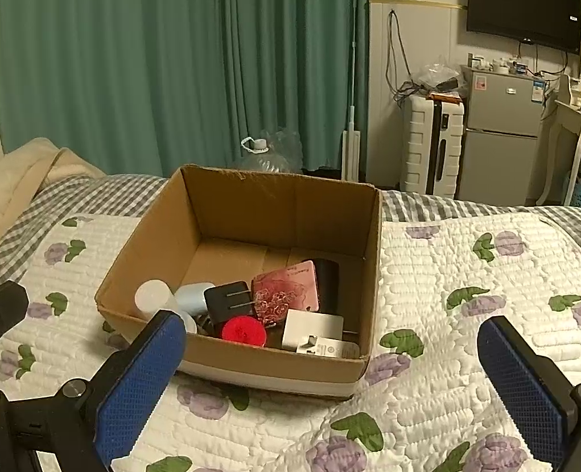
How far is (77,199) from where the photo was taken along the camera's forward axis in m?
0.539

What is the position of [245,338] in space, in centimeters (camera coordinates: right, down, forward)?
(-3.6, 7.9, 26.5)

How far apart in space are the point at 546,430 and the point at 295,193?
326mm

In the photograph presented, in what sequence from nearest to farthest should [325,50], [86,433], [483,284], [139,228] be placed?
[86,433]
[139,228]
[483,284]
[325,50]

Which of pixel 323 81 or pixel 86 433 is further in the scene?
pixel 323 81

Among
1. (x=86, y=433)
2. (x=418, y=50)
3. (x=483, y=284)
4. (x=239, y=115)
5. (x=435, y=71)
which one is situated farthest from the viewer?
(x=239, y=115)

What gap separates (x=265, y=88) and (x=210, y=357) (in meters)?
2.094

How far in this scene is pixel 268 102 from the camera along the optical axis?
83.47 inches

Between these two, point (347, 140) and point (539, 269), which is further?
point (347, 140)

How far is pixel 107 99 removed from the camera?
120.1 cm

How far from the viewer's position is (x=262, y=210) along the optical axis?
0.387m

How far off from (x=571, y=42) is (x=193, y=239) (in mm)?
2134

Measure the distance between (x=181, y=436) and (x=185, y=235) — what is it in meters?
0.224

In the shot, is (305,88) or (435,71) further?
(305,88)

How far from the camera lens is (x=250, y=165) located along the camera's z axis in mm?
1608

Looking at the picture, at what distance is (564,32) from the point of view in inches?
48.82

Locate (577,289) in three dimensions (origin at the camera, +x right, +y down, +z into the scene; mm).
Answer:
(307, 65, 285)

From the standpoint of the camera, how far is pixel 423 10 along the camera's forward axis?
1540mm

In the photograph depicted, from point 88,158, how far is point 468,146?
5.517ft

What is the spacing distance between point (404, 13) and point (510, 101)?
30.79 inches

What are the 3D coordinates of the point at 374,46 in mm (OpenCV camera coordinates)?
(453, -1070, 1743)

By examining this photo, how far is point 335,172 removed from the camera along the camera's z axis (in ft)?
7.384

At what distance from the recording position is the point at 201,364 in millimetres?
262
